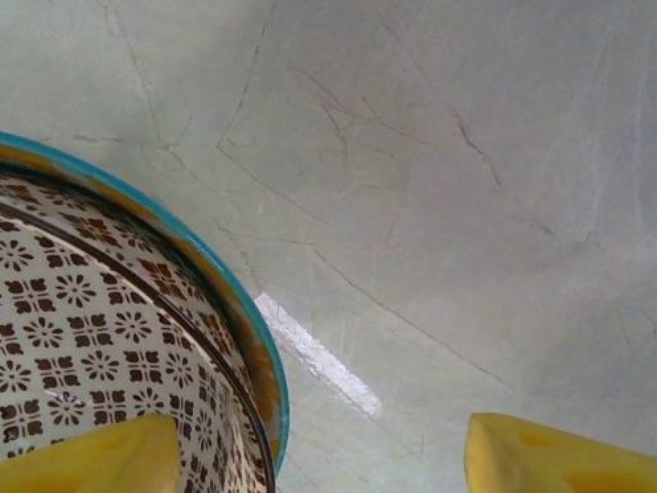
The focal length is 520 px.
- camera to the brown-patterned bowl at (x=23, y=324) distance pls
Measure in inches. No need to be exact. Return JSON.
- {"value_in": 5}
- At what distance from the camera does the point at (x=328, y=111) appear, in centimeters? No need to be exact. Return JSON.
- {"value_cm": 13}
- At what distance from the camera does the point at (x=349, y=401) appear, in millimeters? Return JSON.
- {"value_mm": 178}
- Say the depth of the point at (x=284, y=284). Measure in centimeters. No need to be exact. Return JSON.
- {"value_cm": 16}
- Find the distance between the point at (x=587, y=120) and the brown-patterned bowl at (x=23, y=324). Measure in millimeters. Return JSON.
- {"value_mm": 157}
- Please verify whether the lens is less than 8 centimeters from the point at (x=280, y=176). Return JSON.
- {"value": false}
